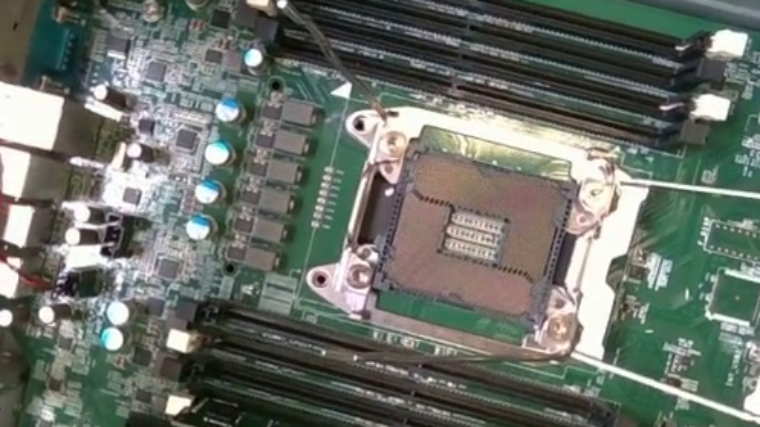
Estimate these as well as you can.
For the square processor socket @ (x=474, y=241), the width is 0.058 meters.
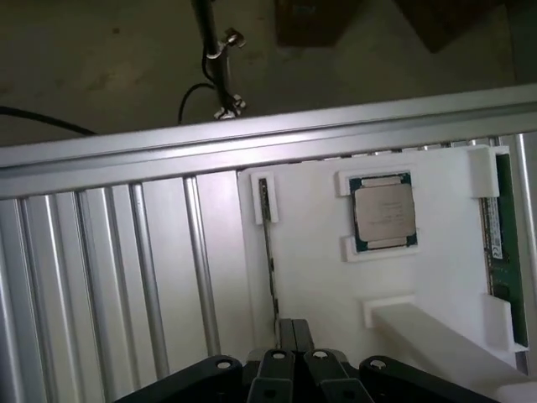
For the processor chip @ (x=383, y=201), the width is 0.043 meters.
